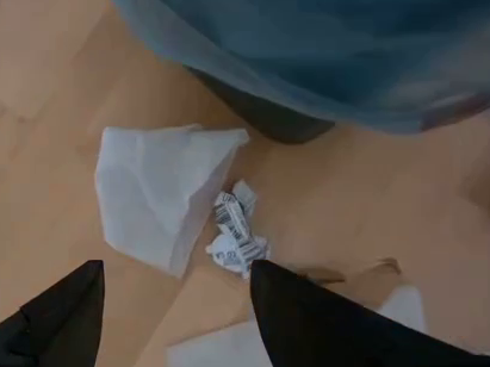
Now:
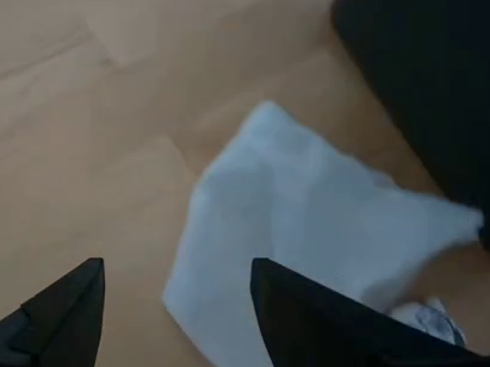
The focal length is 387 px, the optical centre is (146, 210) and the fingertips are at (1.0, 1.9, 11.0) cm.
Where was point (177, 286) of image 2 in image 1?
[110, 231]
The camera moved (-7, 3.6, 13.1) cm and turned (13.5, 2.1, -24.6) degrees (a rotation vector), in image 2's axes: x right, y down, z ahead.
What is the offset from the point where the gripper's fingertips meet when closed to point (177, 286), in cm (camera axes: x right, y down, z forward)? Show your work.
In image 1: (110, 231)
Lens distortion: small
Corrected for the turn = (110, 231) rotated by (-13.5, -2.1, 24.6) degrees = (69, 302)
Parallax in x = 69 - 177 = -108 px
Pixels from centre = 69 - 146 = -77 px
Depth = (focal length * move right - pixels from centre * move ahead) / parallax = (387 * (-7) - (-77) * 13.1) / (-108) = (-2709 - (-1008.7)) / (-108) = -1700.3 / (-108) = 15.7 cm
Right of the camera = (x - centre x) * depth / focal length = (177 - 146) * 15.7 / 387 = 1.3 cm
Down from the camera = (y - centre y) * depth / focal length = (286 - 210) * 15.7 / 387 = 3.1 cm
Offset = (right, down, depth) - fingertips = (1.3, 3.1, 15.7) - (1.0, 1.9, 11.0) = (0.3, 1.2, 4.7) cm
Would closing now pinch that exact spot? no
